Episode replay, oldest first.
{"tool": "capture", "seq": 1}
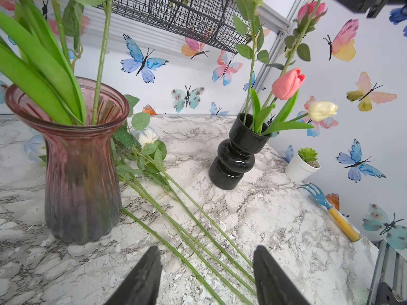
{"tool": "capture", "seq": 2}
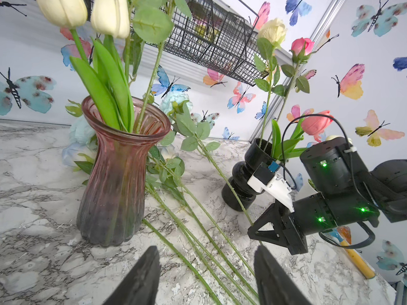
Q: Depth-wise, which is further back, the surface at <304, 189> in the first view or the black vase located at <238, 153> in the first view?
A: The surface at <304, 189> in the first view.
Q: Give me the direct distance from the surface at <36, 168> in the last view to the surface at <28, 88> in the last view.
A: 20.2 cm.
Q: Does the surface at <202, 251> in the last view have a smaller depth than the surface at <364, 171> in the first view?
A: Yes.
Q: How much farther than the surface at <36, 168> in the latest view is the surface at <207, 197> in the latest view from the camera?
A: 13.6 cm.
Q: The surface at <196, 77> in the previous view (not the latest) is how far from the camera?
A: 64.7 cm.
